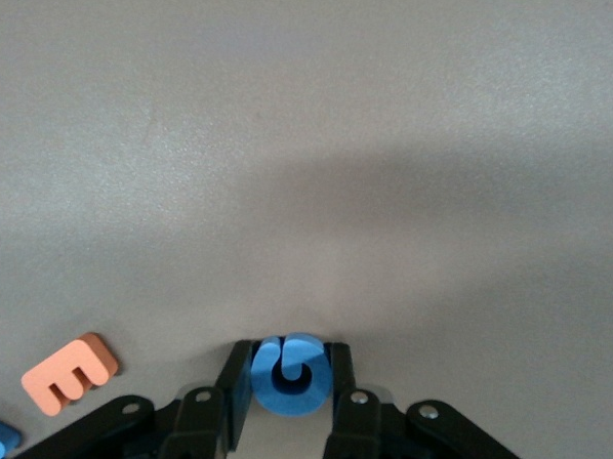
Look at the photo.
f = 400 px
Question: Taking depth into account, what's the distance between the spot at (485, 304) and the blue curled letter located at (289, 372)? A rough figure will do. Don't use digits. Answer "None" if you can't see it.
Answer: eighty-one millimetres

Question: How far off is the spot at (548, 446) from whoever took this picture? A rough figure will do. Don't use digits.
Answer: one hundred sixty-two millimetres

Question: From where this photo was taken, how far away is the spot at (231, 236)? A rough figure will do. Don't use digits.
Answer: one hundred fifty-three millimetres

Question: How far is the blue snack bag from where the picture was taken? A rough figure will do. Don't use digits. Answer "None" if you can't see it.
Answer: None

